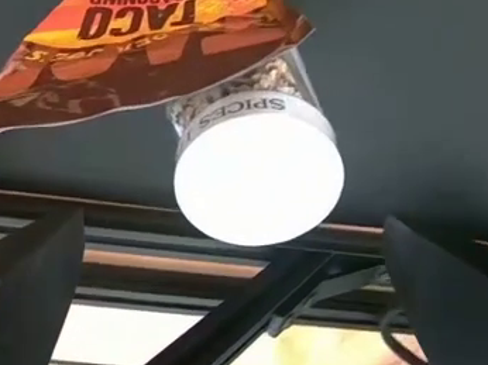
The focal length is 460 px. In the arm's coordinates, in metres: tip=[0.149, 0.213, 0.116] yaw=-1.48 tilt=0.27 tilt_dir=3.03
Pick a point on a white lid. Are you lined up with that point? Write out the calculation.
White lid: pixel (258, 175)
Going straight down, the gripper lands at: (237, 172)
Offset right in the image: about 0.006 m
Offset up in the image: about -0.001 m
Image right, in the arm's axes = (cos(yaw), sin(yaw)) = (cos(-1.48), sin(-1.48)) = (0.091, -0.996)
Image up, in the arm's axes = (-sin(yaw), cos(yaw)) = (0.996, 0.091)
Move = offset right * image right + offset up * image up = 0.006 * (0.091, -0.996) + (-0.001) * (0.996, 0.091) = (0.000, -0.006) m
Goal = tip + move = (0.149, 0.213) + (0.000, -0.006) = (0.149, 0.207) m
Distance to move = sqrt(0.000^2 + (-0.006)^2) = 0.006 m
Lined up (within 0.02 m)? 0.006 < 0.02, so yes
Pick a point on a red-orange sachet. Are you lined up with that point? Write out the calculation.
Red-orange sachet: pixel (130, 27)
Going straight down, the gripper lands at: (237, 172)
Offset right in the image: about -0.033 m
Offset up in the image: about 0.029 m
Image right, in the arm's axes = (cos(yaw), sin(yaw)) = (cos(-1.48), sin(-1.48)) = (0.091, -0.996)
Image up, in the arm's axes = (-sin(yaw), cos(yaw)) = (0.996, 0.091)
Move = offset right * image right + offset up * image up = -0.033 * (0.091, -0.996) + 0.029 * (0.996, 0.091) = (0.026, 0.036) m
Goal = tip + move = (0.149, 0.213) + (0.026, 0.036) = (0.175, 0.249) m
Distance to move = sqrt(0.026^2 + 0.036^2) = 0.044 m
Lined up (within 0.02 m)? 0.044 >= 0.02, so no
